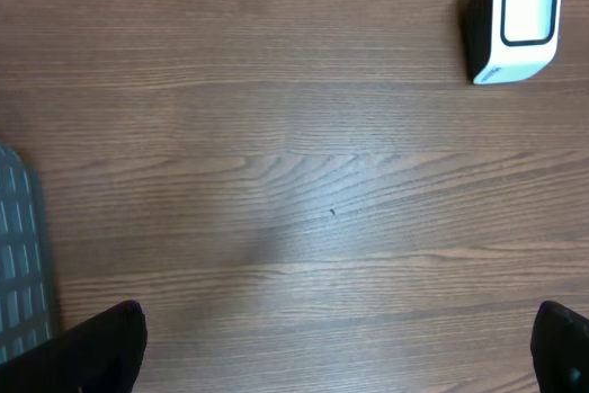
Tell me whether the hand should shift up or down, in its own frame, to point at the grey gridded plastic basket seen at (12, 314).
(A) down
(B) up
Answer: (A)
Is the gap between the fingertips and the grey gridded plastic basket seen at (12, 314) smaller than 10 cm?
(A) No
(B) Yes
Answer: (A)
